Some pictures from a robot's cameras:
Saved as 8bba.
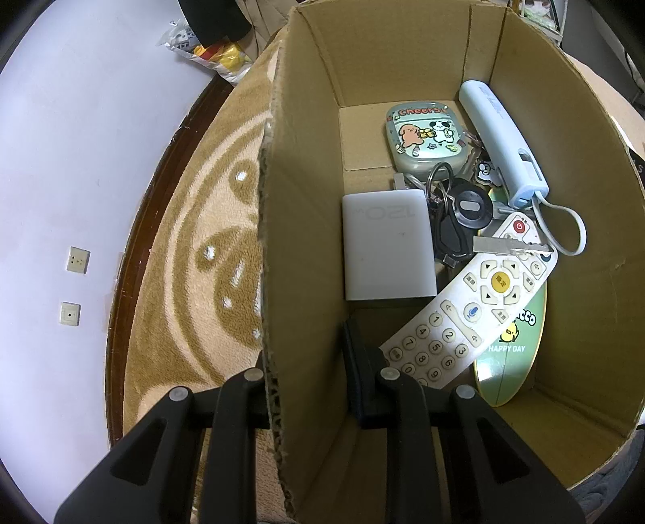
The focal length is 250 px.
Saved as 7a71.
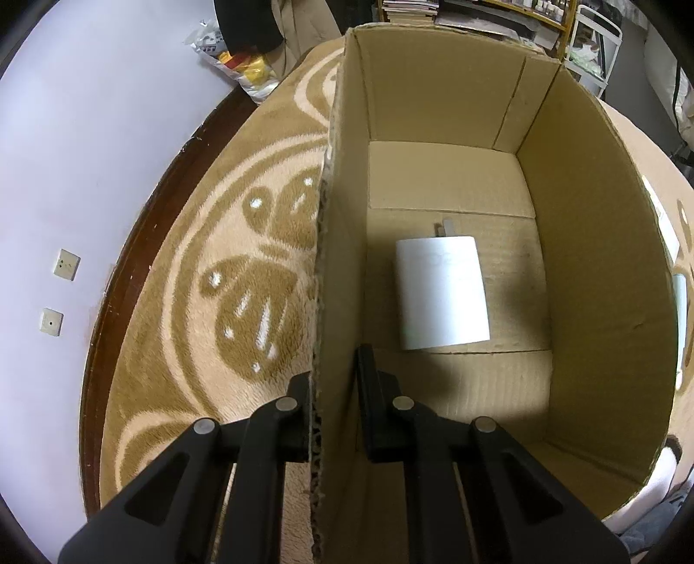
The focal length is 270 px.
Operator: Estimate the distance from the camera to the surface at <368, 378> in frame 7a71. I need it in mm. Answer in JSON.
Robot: {"answer_mm": 91}
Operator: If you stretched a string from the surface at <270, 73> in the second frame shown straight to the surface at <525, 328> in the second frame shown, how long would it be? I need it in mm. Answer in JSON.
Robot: {"answer_mm": 1066}
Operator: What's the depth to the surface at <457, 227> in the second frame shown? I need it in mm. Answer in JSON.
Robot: {"answer_mm": 169}
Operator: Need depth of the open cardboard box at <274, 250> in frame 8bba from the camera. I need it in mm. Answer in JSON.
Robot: {"answer_mm": 62}
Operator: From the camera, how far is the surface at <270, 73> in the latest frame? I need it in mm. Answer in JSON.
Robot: {"answer_mm": 732}
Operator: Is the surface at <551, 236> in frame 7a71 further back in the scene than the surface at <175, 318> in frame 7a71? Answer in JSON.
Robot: {"answer": false}
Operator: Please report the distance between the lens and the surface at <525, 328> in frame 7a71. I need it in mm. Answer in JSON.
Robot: {"answer_mm": 144}
